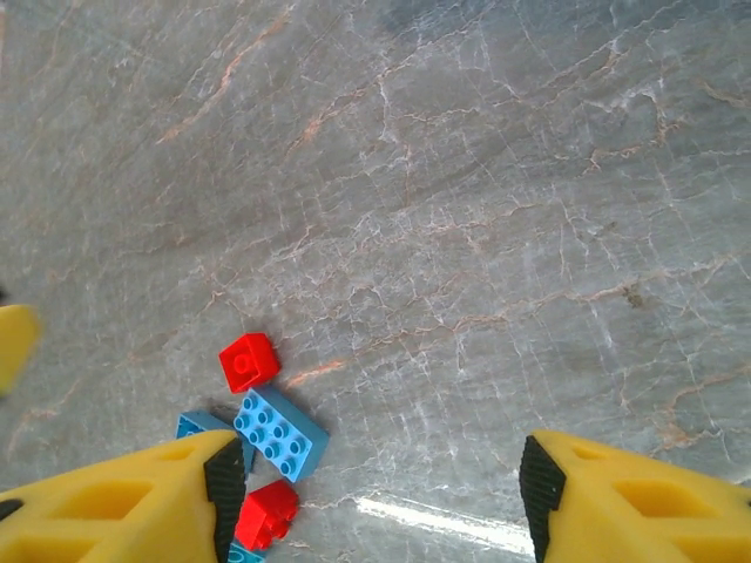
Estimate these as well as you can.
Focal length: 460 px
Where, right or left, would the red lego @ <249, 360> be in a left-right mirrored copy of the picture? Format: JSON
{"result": "right"}
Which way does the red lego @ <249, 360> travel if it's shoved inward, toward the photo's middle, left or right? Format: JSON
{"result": "right"}
